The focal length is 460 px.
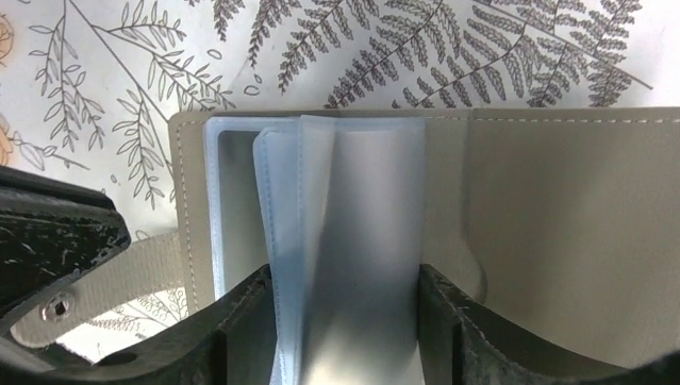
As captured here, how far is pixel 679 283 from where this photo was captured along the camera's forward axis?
0.129 metres

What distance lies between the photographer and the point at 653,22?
130 millimetres

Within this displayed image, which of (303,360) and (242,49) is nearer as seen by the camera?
(303,360)

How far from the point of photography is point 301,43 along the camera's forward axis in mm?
148

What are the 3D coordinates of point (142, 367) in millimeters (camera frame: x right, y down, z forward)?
(-30, 27, 69)

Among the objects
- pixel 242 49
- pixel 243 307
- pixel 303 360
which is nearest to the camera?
pixel 243 307

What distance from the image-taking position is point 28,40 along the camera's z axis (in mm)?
164

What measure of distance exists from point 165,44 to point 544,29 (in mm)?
119

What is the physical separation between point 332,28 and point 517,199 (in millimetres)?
77

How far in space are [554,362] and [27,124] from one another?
0.186 m

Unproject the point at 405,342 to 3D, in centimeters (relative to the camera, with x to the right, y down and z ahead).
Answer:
(1.9, 4.4, 13.1)

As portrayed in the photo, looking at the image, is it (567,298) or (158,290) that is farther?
(158,290)

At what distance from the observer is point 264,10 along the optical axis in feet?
0.486

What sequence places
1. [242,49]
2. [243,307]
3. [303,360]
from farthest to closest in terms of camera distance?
[242,49], [303,360], [243,307]

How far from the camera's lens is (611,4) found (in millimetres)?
131

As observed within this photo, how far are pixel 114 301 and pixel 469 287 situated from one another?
0.122 meters

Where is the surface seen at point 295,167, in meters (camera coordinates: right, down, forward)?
(-0.012, -0.007, 0.125)

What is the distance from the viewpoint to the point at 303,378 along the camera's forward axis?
0.434 feet

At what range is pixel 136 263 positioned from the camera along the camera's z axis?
0.164 m

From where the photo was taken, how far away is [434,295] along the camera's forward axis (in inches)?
4.46

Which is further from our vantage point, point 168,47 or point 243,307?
point 168,47

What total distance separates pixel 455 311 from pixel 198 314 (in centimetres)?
5.7

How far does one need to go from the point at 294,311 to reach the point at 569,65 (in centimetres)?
10.8
